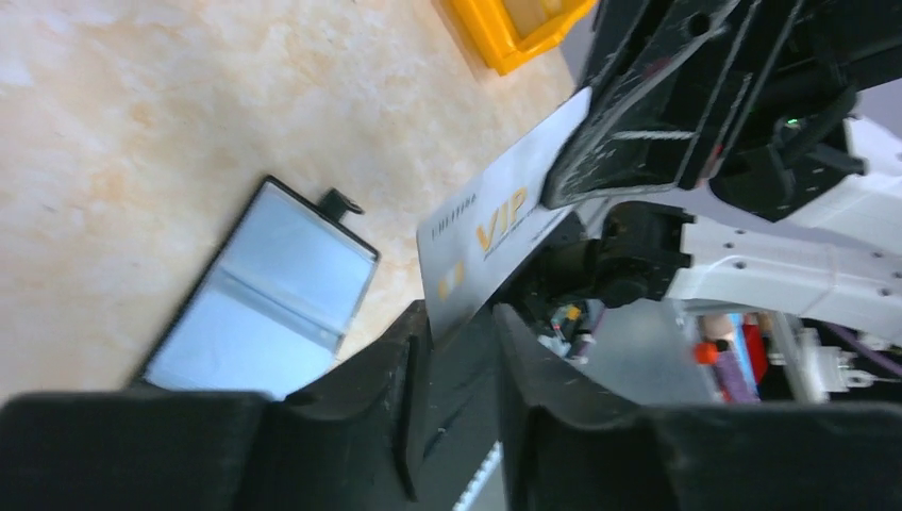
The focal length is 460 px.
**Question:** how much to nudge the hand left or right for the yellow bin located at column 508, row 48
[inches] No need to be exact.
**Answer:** Probably 2 in to the right.

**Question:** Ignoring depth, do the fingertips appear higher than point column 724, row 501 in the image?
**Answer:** Yes.

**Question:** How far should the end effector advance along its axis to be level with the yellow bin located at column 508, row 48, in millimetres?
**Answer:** Around 380 mm forward.

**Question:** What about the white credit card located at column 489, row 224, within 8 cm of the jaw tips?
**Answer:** yes

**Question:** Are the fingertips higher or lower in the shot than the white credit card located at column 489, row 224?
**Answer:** In the shot, the fingertips appear lower than the white credit card located at column 489, row 224.

